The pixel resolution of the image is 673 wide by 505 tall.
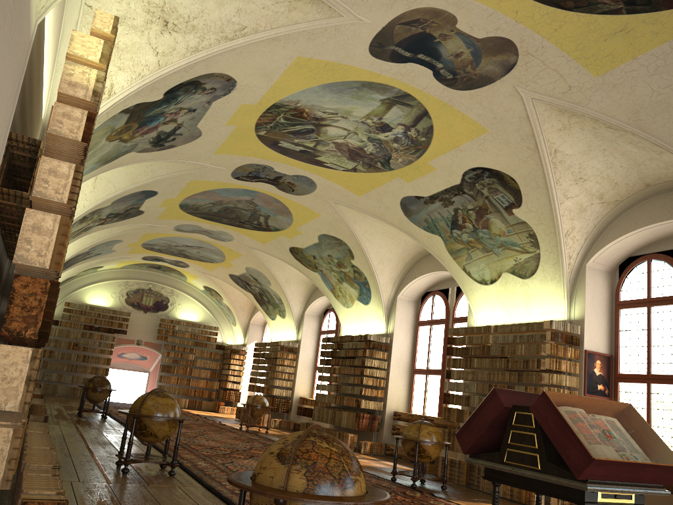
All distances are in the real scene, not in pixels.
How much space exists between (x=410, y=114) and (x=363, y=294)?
9970 millimetres

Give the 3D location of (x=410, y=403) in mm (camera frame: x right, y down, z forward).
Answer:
(2488, 4683, 19608)

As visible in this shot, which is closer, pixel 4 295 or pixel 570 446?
pixel 570 446

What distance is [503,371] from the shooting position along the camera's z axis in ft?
48.4

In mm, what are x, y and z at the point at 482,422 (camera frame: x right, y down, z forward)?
(1567, 1695, 6243)

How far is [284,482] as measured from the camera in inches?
163

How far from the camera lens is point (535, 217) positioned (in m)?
13.0

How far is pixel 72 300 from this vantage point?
104 ft

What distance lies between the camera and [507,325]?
13890mm

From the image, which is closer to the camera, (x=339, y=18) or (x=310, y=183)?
(x=339, y=18)

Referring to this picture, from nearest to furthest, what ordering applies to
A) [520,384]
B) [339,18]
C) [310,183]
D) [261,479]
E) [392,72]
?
[261,479], [339,18], [392,72], [520,384], [310,183]

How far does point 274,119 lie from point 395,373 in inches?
408

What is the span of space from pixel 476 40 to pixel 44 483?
8502mm

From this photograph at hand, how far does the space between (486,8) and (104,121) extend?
6.21 metres

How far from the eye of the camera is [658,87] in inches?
360

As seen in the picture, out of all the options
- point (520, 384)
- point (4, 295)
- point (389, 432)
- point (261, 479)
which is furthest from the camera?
point (389, 432)

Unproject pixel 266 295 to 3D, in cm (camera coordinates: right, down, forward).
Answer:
(-341, 153, 2838)

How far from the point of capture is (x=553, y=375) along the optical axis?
12.3 m

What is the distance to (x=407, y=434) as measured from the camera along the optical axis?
1273 centimetres

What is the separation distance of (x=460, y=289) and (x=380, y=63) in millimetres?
9886

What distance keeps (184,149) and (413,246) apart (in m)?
8.18

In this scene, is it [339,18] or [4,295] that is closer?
[4,295]

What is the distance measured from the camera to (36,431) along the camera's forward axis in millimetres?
9859
